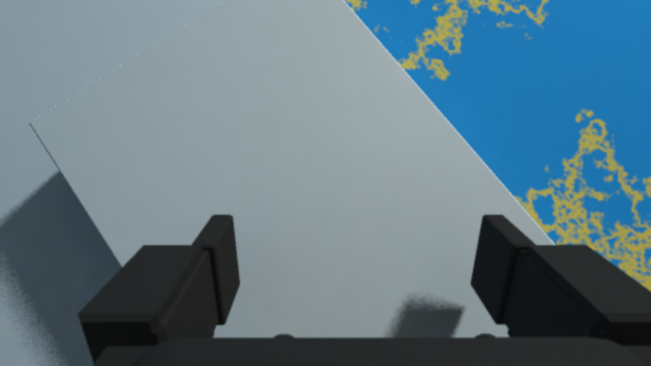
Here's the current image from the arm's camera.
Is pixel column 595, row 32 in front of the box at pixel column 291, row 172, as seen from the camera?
no
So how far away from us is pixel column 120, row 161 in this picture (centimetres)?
about 12.5 centimetres
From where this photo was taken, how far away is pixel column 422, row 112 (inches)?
about 5.2 inches
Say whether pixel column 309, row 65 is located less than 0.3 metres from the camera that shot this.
yes
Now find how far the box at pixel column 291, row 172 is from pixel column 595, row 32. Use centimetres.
about 17.6 centimetres
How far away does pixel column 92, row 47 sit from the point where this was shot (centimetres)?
about 16.9 centimetres
